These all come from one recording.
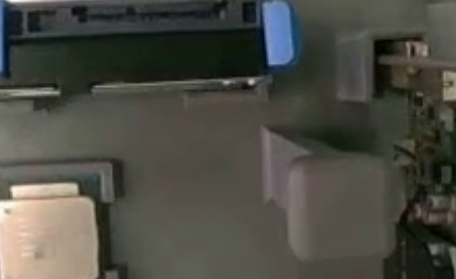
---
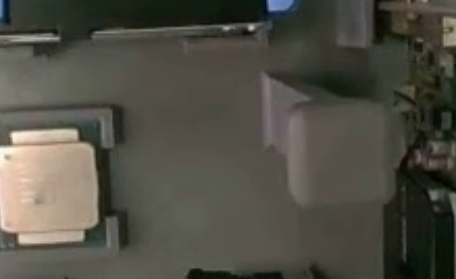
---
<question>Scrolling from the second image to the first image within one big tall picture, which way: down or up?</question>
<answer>up</answer>
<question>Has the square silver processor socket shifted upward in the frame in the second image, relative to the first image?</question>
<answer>yes</answer>
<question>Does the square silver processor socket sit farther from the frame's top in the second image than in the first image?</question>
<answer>no</answer>
